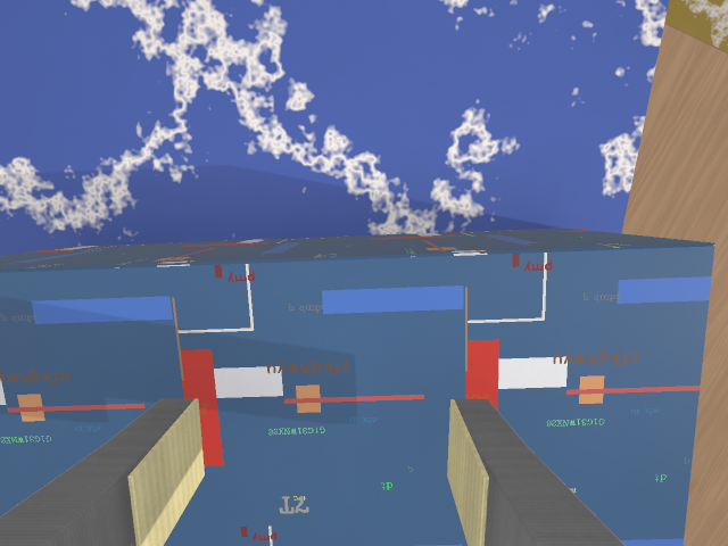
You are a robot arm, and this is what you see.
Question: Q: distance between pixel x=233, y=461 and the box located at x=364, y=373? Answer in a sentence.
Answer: The segment joining pixel x=233, y=461 and the box located at x=364, y=373 has a length of 1.9 inches.

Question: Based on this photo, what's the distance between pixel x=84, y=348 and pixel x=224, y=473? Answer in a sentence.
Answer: Taking depth into account, pixel x=84, y=348 and pixel x=224, y=473 are 2.1 inches apart.

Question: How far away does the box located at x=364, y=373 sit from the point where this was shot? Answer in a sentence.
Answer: The camera sees the box located at x=364, y=373 at a depth of 4.4 inches.

